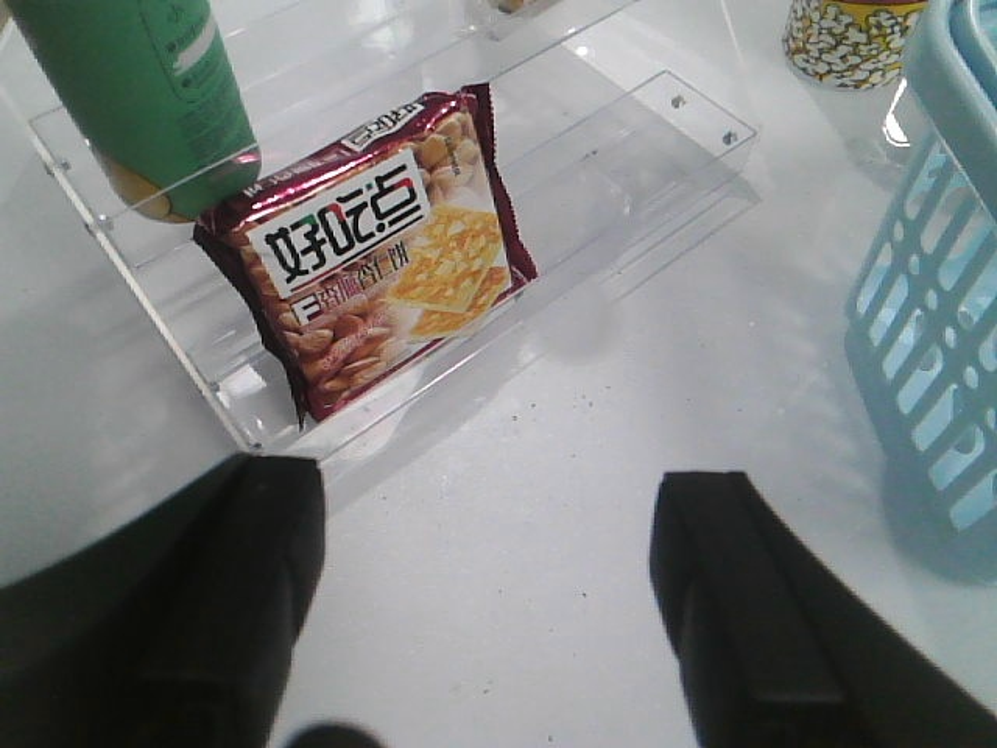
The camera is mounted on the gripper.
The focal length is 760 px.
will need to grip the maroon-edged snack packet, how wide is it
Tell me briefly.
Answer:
Just about 13.5 cm.
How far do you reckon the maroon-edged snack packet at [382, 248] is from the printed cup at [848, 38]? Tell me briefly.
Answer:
That's roughly 35.8 cm.
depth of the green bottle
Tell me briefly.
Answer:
Estimated at 28.4 cm.
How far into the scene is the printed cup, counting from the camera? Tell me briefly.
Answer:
The camera is 50.3 cm from the printed cup.
